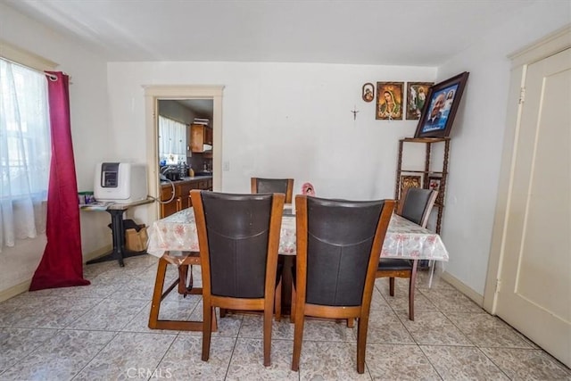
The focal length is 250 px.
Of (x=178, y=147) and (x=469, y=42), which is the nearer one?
(x=469, y=42)

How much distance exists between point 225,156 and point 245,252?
1.96 metres

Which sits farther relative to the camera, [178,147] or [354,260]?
[178,147]

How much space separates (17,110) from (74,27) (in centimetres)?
87

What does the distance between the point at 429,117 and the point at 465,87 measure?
1.34 ft

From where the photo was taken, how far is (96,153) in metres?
2.84

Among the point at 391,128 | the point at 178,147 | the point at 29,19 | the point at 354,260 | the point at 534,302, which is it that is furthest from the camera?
the point at 178,147

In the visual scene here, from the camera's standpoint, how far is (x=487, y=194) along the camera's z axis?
81.0 inches

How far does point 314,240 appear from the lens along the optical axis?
119 cm

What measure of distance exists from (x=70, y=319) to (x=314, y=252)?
179 centimetres

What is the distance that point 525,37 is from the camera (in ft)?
5.86

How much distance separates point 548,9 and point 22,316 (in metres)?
4.07

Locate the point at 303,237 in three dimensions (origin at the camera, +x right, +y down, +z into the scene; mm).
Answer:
(86, 223, 1187)

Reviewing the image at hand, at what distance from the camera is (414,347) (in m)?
1.54

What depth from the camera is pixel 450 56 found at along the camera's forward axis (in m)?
2.60

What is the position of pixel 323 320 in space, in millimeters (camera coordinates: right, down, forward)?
(272, 935, 1805)

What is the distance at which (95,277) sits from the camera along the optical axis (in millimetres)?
2395

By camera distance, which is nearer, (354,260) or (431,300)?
(354,260)

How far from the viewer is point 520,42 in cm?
182

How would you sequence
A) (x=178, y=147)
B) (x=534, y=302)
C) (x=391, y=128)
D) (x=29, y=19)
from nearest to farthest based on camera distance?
1. (x=534, y=302)
2. (x=29, y=19)
3. (x=391, y=128)
4. (x=178, y=147)

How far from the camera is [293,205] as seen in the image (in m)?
2.10

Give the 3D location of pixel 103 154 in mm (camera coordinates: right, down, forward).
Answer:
(-2123, -417, 2939)

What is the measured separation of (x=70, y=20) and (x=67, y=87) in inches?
21.4
